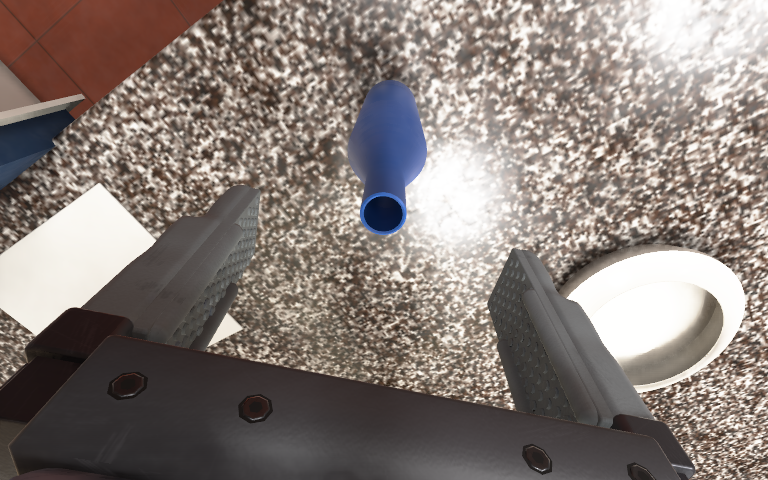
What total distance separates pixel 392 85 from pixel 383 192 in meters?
0.247

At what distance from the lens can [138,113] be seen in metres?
0.469

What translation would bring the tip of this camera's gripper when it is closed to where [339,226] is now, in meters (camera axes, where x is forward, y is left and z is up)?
(0.380, 0.059, 0.022)

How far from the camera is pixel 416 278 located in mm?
571

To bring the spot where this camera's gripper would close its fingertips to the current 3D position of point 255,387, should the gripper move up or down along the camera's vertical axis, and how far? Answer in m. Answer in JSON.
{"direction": "down", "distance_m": 0.018}

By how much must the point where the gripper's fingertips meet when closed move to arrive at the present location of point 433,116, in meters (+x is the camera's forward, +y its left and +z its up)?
(0.309, -0.058, 0.147)

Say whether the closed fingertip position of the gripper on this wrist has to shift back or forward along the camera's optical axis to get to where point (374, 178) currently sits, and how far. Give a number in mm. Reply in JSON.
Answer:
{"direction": "forward", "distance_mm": 66}

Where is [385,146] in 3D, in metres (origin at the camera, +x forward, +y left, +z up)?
(0.254, -0.001, 0.060)

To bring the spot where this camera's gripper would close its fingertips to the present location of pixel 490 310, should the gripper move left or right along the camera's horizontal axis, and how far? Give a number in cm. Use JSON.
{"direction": "right", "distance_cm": 4.3}

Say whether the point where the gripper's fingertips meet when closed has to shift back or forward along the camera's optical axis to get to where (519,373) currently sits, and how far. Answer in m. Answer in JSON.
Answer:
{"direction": "back", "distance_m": 0.029}

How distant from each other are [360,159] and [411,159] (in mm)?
34

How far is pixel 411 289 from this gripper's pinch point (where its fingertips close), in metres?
0.434

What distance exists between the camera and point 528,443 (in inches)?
2.49

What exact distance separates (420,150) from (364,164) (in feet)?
0.163

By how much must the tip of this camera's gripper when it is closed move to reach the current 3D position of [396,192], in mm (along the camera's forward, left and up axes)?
(50, -7, 28)

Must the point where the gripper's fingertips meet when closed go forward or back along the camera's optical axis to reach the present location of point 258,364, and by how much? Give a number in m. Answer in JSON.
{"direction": "back", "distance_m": 0.089}

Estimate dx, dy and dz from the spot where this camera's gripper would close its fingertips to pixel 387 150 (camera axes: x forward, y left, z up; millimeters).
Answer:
(97, -3, 60)

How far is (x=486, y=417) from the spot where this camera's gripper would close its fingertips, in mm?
93

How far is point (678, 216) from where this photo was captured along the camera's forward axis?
0.514 meters

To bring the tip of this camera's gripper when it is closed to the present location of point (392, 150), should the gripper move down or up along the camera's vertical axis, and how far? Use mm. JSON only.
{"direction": "up", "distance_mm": 61}
